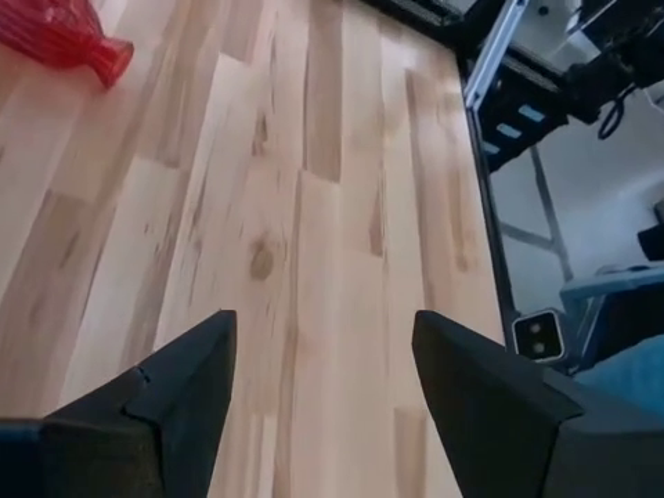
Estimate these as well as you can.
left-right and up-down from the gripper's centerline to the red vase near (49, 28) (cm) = left: 18; up: 10
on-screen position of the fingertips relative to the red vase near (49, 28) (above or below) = below
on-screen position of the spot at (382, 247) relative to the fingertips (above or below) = above
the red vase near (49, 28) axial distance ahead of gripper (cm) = 24
